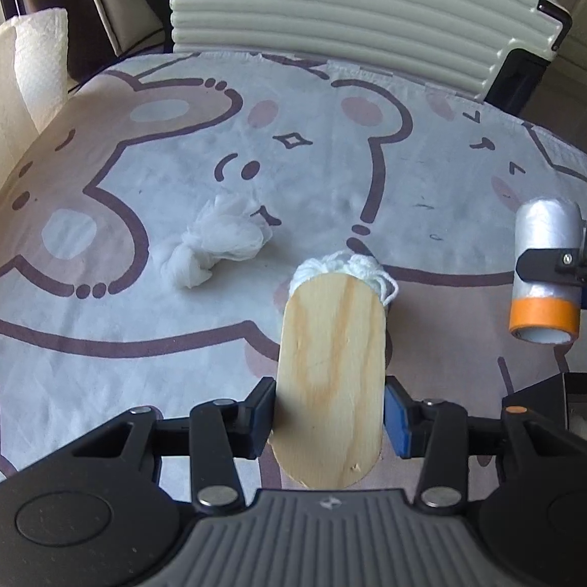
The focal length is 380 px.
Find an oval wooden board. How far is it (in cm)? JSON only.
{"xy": [333, 374], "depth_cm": 14.2}
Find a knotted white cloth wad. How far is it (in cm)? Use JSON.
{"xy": [216, 245], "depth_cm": 23.0}
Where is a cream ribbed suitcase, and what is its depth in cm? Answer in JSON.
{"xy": [356, 14], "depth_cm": 34.4}
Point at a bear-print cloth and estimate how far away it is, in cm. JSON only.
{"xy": [128, 334], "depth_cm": 23.1}
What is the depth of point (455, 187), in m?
0.339
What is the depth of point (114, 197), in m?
0.281
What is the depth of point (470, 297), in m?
0.284
